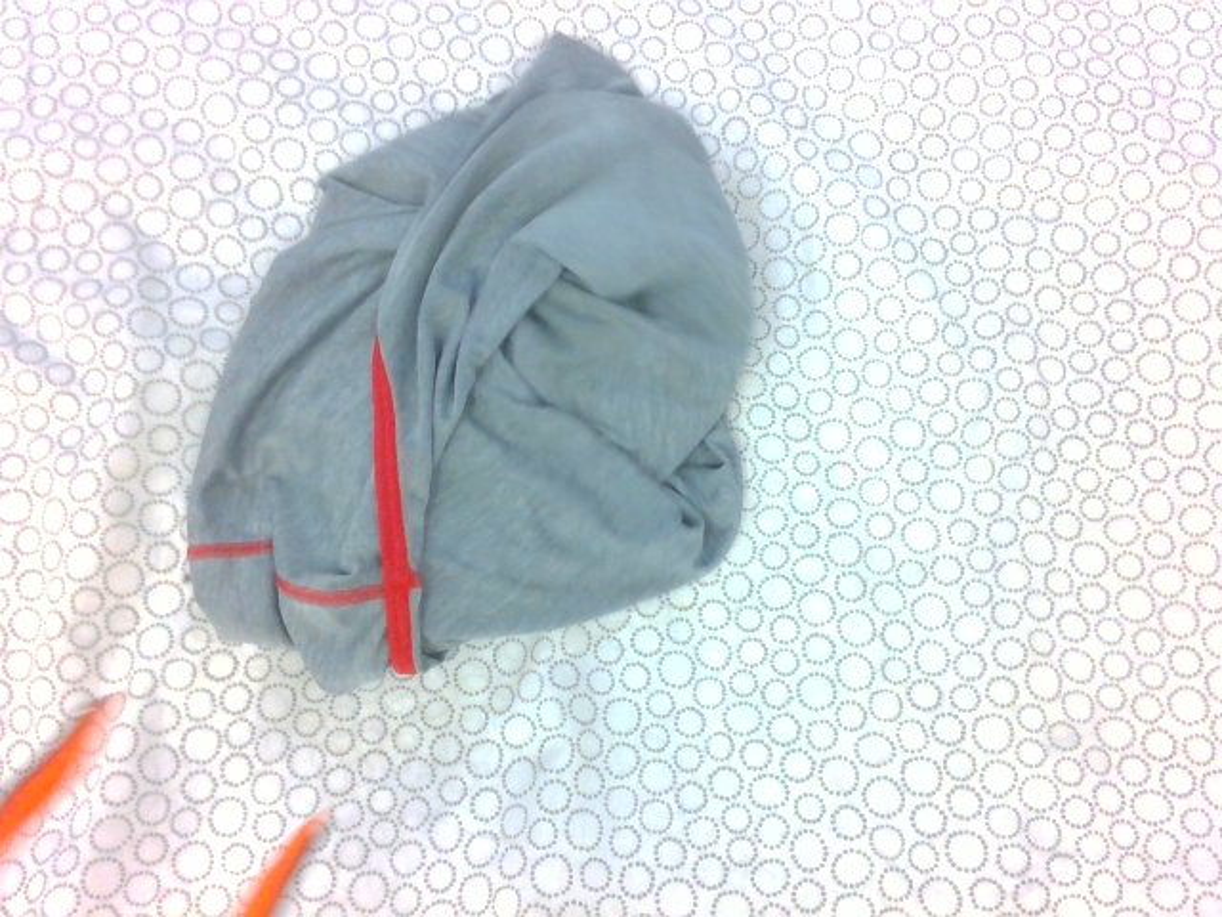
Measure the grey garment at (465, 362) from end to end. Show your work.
Physical size ≈ 20.8 cm
Edges: (200, 451), (748, 269)
Size in the image = √((748 − 200)² + (451 − 269)²) = 577 px
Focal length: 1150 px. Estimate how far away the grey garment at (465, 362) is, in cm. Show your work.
Depth = focal length × physical size / size in the image = 1150 × 20.8 / 577 = 41.5 cm
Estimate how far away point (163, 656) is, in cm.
43.7
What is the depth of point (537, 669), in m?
0.43
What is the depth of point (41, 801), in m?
0.44
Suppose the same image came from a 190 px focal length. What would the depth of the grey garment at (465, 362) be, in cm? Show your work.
Depth = focal length × physical size / size in the image = 190 × 20.8 / 577 = 6.8 cm
